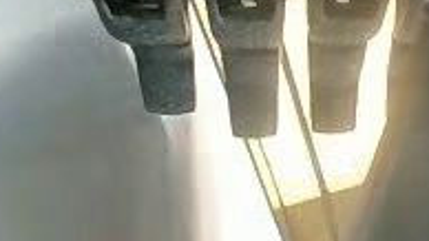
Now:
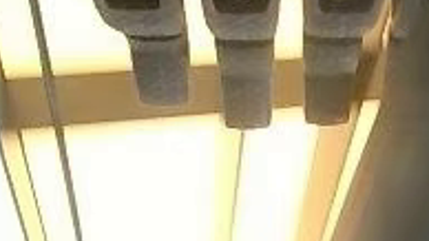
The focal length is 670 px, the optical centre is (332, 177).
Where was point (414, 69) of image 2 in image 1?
on the gripper
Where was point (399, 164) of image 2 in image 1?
on the gripper
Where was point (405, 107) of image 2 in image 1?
on the gripper
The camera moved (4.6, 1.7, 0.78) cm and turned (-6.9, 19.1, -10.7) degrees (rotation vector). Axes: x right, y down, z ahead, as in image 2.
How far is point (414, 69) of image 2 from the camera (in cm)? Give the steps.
Same point in image 1: it moves with the camera, so can't triangulate
Depth by eye ≈ 6.1 cm
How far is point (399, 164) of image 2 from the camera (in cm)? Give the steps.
Same point in image 1: it moves with the camera, so can't triangulate
Depth by eye ≈ 6.3 cm
